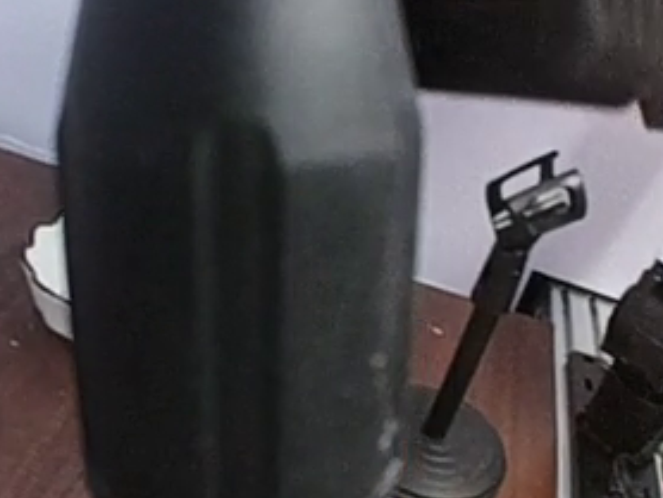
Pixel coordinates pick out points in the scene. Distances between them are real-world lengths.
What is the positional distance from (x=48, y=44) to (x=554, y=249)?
538mm

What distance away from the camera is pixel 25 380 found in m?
0.492

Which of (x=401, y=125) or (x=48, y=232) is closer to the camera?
(x=401, y=125)

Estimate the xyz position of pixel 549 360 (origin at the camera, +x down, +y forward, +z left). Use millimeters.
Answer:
(94, 658, -185)

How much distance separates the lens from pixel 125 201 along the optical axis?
44mm

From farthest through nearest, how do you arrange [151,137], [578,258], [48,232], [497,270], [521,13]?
[578,258] > [48,232] > [497,270] > [521,13] > [151,137]

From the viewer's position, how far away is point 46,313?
0.528 m

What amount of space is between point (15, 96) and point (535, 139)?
0.524 metres

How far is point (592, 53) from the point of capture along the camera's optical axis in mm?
61

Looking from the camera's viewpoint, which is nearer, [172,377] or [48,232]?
[172,377]

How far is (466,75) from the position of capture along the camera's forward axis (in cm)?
15.3

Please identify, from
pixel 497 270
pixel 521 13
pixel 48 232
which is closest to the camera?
pixel 521 13

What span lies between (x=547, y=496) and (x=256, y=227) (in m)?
0.530

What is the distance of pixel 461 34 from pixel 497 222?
0.953 ft

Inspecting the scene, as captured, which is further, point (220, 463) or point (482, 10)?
point (482, 10)

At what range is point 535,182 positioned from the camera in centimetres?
46.4

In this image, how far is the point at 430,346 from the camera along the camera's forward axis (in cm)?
63.9

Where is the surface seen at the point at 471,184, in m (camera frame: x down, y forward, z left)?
(-0.059, 0.733, -0.129)

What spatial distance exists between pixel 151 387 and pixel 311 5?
2.4 centimetres

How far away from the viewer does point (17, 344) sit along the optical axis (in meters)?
0.519

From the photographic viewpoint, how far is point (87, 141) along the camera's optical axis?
4.5 cm

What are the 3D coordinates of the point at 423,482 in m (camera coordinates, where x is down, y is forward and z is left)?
(0.145, 0.485, -0.059)
